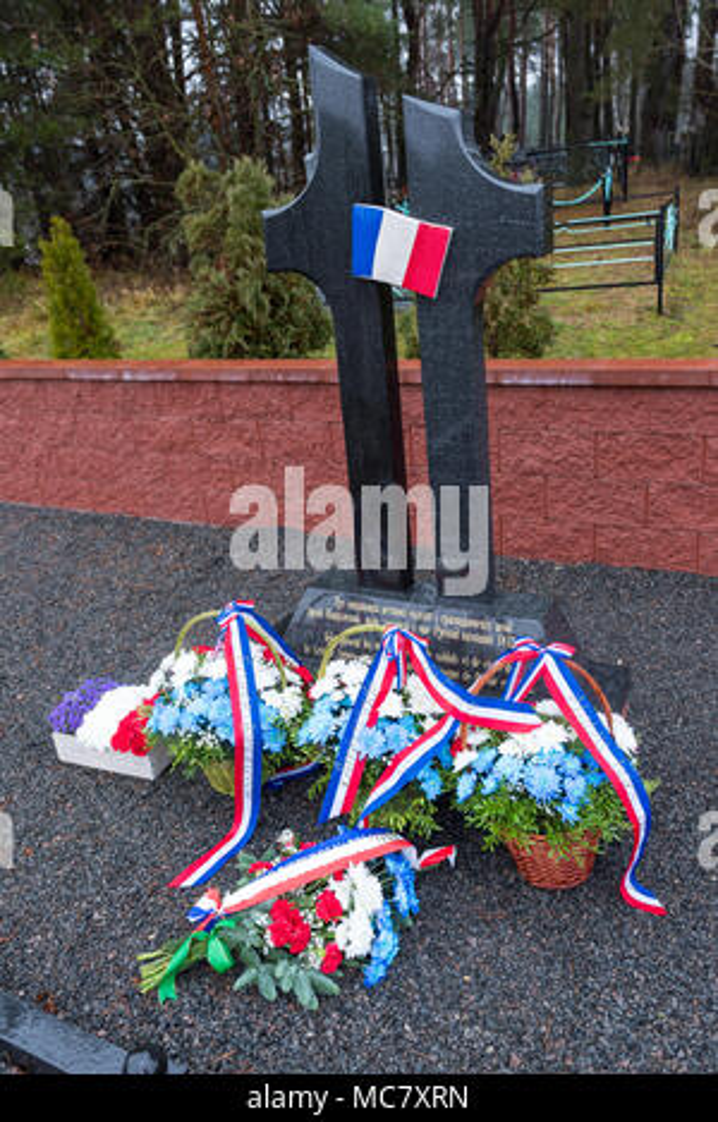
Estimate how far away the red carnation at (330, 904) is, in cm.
251.2
